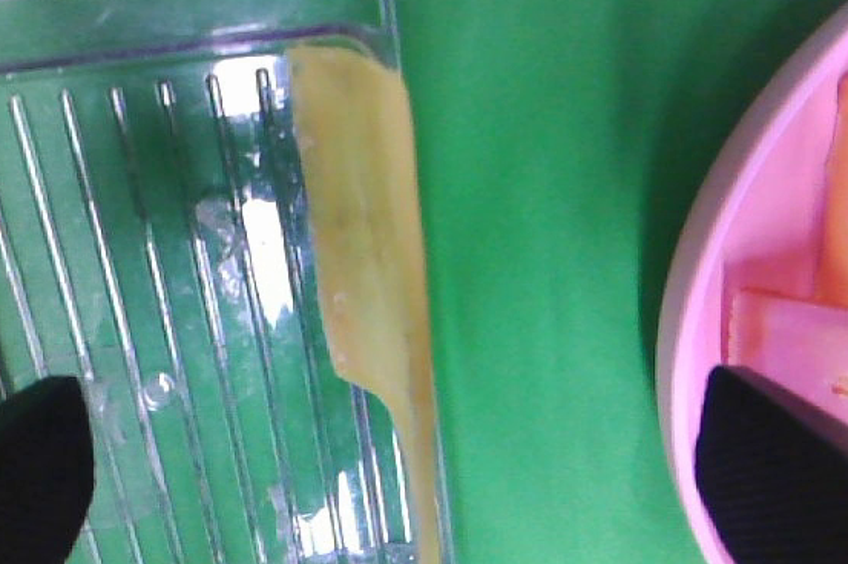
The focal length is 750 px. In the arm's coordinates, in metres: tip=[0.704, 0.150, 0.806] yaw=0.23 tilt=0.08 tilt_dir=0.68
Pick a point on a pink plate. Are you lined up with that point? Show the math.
Pink plate: pixel (753, 224)
Going straight down, the gripper lands at: (368, 259)
Offset right in the image: about 0.092 m
Offset up in the image: about 0.012 m
Image right, in the arm's axes = (cos(yaw), sin(yaw)) = (cos(0.23), sin(0.23)) = (0.974, 0.228)
Image up, in the arm's axes = (-sin(yaw), cos(yaw)) = (-0.228, 0.974)
Move = offset right * image right + offset up * image up = 0.092 * (0.974, 0.228) + 0.012 * (-0.228, 0.974) = (0.087, 0.033) m
Target = tip + move = (0.704, 0.150) + (0.087, 0.033) = (0.791, 0.183) m
Distance to move = sqrt(0.087^2 + 0.033^2) = 0.093 m
Lined up (within 0.02 m)? 0.093 >= 0.02, so no
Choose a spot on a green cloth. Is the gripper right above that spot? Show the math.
Green cloth: pixel (592, 36)
Going straight down, the gripper lands at: (368, 259)
Offset right in the image: about 0.052 m
Offset up in the image: about 0.055 m
Image right, in the arm's axes = (cos(yaw), sin(yaw)) = (cos(0.23), sin(0.23)) = (0.974, 0.228)
Image up, in the arm's axes = (-sin(yaw), cos(yaw)) = (-0.228, 0.974)
Move = offset right * image right + offset up * image up = 0.052 * (0.974, 0.228) + 0.055 * (-0.228, 0.974) = (0.038, 0.065) m
Target = tip + move = (0.704, 0.150) + (0.038, 0.065) = (0.742, 0.215) m
Distance to move = sqrt(0.038^2 + 0.065^2) = 0.075 m
Lined up (within 0.02 m)? 0.075 >= 0.02, so no
